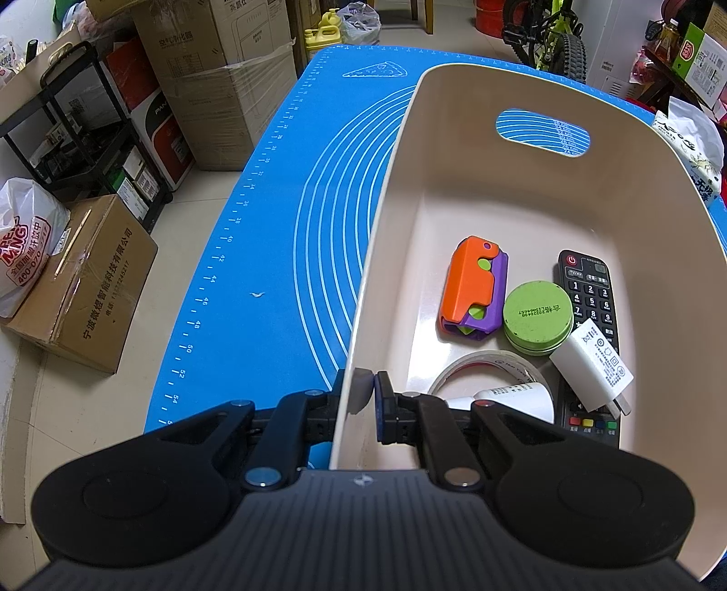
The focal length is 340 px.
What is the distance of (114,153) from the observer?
2.124ft

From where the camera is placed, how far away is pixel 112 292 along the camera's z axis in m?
0.654

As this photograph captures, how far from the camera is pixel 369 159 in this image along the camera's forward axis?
0.305m

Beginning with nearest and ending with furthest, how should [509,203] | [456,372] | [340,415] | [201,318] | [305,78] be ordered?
[340,415], [456,372], [201,318], [509,203], [305,78]

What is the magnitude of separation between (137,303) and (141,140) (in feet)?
1.503

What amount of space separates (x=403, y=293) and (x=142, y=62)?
94.6cm

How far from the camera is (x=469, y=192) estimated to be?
0.272 metres

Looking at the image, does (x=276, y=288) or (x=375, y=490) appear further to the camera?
(x=276, y=288)

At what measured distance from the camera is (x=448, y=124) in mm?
224

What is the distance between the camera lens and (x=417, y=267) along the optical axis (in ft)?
0.800

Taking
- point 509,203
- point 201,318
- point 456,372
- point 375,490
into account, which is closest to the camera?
point 375,490

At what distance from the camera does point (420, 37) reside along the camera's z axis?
1.426 metres

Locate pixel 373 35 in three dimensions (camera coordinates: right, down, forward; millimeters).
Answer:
(36, -1256, 1281)

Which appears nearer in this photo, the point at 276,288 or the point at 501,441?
the point at 501,441

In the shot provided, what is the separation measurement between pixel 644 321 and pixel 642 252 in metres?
0.054

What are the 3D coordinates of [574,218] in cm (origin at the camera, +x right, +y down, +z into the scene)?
(18.8, -7.0, 25.9)

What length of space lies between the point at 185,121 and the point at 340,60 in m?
0.638

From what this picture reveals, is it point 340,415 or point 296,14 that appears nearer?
point 340,415

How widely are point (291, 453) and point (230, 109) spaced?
92.8 cm

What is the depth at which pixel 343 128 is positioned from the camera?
13.02 inches

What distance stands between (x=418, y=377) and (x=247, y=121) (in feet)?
2.805

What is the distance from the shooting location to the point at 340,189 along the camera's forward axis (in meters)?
0.289

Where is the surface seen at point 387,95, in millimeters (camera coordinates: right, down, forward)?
(26, -244, 361)
